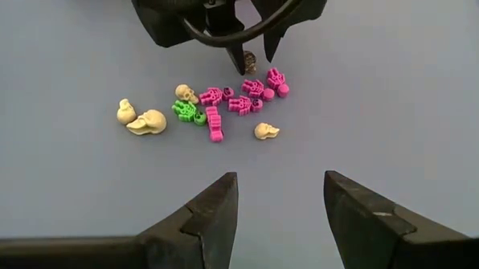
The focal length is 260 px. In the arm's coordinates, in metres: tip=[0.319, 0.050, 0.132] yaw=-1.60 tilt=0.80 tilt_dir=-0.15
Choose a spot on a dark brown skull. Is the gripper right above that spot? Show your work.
Dark brown skull: pixel (250, 59)
Spot straight below the gripper: (248, 227)
Offset right in the image ~ -0.002 m
Offset up in the image ~ 0.174 m
Image right, in the arm's axes = (cos(yaw), sin(yaw)) = (cos(-1.60), sin(-1.60)) = (-0.029, -1.000)
Image up, in the arm's axes = (-sin(yaw), cos(yaw)) = (1.000, -0.029)
Move = offset right * image right + offset up * image up = -0.002 * (-0.029, -1.000) + 0.174 * (1.000, -0.029) = (0.174, -0.003) m
Target = tip + move = (0.319, 0.050) + (0.174, -0.003) = (0.493, 0.047) m
Length of the move = sqrt(0.174**2 + (-0.003)**2) = 0.174 m
Lined up (within 0.02 m)? 0.174 >= 0.02, so no
